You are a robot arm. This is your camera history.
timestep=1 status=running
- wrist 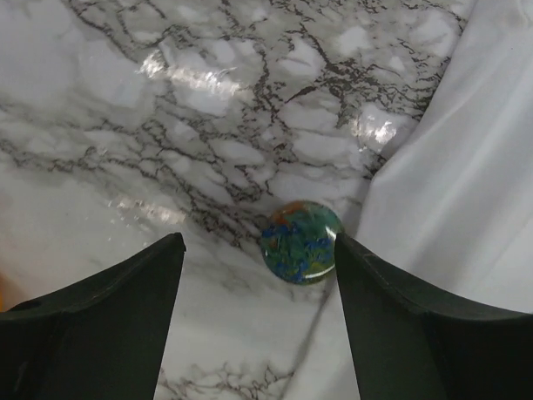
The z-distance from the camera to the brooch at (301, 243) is 17.0 cm.
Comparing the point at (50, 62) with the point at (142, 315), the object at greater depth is the point at (50, 62).
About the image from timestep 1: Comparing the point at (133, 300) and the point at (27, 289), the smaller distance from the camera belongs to the point at (133, 300).
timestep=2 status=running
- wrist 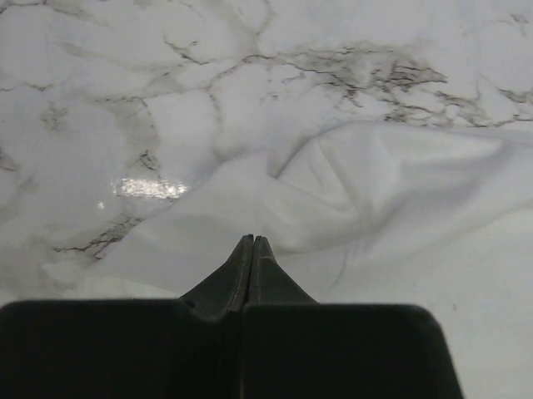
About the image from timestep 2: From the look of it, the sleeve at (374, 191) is 21.5 cm from the camera.
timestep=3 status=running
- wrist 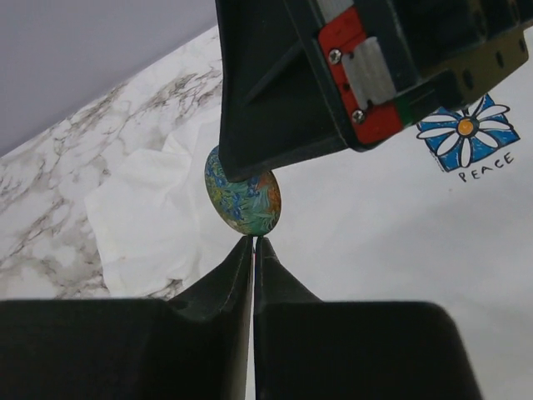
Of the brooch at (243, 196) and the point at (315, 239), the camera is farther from the point at (315, 239).
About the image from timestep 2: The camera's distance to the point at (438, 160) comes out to 20.7 cm.
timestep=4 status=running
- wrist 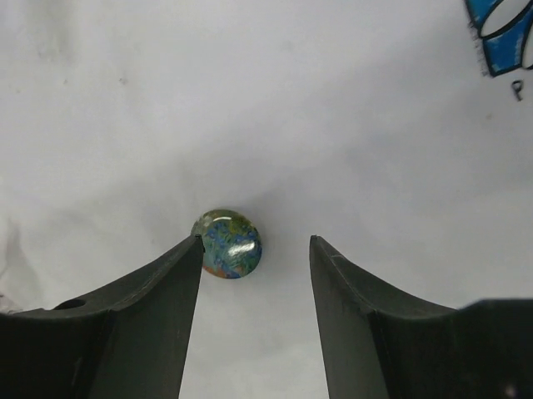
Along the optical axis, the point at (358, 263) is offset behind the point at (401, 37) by 2.8 cm.
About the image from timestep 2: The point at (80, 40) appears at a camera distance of 19.5 cm.
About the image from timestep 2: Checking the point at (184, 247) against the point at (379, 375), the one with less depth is the point at (379, 375).
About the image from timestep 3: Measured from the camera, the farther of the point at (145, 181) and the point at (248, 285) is the point at (145, 181).
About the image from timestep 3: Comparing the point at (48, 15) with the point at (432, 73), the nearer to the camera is the point at (432, 73).
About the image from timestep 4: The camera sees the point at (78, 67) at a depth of 17.6 cm.
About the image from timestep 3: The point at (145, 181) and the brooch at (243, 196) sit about 36.2 cm from each other.
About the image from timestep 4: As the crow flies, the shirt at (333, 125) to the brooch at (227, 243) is 8.8 cm.
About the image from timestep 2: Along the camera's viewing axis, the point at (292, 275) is 19.5 cm out.
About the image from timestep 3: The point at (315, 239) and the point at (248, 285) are 25.9 cm apart.
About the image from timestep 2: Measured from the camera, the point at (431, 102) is 21.9 cm away.
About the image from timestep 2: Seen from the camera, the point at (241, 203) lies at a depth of 18.4 cm.
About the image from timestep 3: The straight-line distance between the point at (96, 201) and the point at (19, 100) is 23.0 cm.
